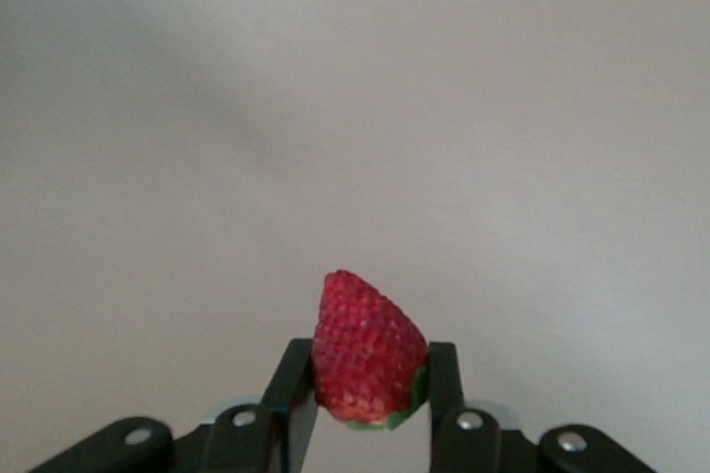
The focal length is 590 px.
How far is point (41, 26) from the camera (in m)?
0.32
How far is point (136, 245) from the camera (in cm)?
33.2
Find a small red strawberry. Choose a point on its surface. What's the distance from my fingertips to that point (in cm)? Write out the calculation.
Where the fingertips would meet: pixel (371, 397), depth ≈ 16.4 cm
Small red strawberry: pixel (364, 348), depth ≈ 14.4 cm
Forward = object depth - fingertip depth = 14.4 - 16.4 = -2.0 cm
Right of the fingertips ≈ 0.0 cm
Down from the fingertips ≈ -2.0 cm
Distance = √(forward² + right² + down²) = √((-2.0)² + 0.0² + (-2.0)²) = 2.8 cm
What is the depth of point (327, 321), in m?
0.15
